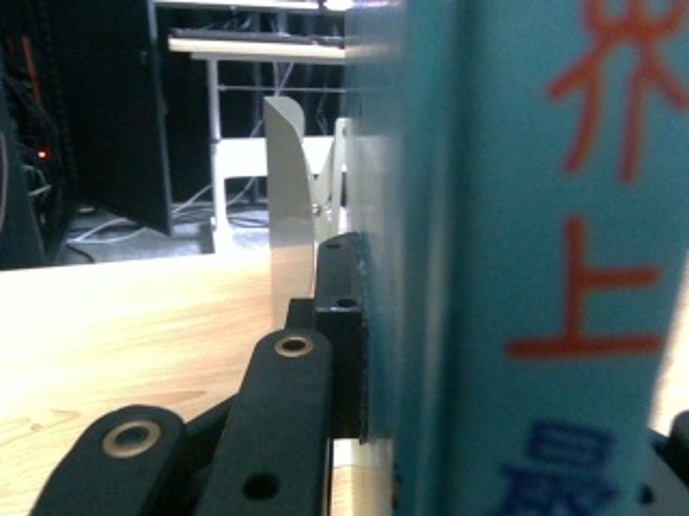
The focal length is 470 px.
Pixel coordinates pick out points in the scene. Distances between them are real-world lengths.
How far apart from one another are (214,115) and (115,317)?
4.827 ft

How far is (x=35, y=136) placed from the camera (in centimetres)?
162.4

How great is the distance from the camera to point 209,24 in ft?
5.080

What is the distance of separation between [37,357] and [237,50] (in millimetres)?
1211

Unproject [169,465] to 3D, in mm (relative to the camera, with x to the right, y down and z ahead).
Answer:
(-23, 27, 60)

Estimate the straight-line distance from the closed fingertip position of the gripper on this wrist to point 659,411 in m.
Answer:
0.293

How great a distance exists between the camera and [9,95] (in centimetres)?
156.3

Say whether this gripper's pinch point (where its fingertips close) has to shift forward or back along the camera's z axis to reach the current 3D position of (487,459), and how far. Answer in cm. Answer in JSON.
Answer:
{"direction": "back", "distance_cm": 6.6}

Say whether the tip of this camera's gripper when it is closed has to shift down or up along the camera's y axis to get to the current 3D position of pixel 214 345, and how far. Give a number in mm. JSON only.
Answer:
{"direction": "down", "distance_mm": 55}

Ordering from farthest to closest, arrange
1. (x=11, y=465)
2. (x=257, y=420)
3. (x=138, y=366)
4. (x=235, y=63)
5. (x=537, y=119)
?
(x=235, y=63)
(x=138, y=366)
(x=11, y=465)
(x=257, y=420)
(x=537, y=119)

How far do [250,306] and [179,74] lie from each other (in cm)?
156.9

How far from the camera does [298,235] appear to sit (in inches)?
9.56

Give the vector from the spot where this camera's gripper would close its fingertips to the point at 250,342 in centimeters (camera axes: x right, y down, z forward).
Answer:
(-7.6, 5.4, 22.7)

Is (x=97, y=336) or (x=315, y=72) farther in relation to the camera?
(x=315, y=72)

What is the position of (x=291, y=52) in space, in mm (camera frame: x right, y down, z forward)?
(-160, -620, 1405)

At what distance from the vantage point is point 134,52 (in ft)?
4.563

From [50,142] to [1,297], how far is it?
1.573 meters

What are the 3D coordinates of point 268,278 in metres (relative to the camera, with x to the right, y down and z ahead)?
(-0.070, 0.019, 0.424)

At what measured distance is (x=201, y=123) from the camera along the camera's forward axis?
5.876 ft

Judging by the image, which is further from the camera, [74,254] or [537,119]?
[74,254]

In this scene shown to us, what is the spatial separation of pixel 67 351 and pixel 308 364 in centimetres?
30.4

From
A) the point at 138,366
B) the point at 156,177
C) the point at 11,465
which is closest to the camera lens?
the point at 11,465

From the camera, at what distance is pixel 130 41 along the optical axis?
138.1cm

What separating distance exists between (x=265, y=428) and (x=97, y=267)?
0.414 meters

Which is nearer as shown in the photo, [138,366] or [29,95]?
[138,366]

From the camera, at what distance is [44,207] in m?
1.543

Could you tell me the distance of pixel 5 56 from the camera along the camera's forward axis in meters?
1.571
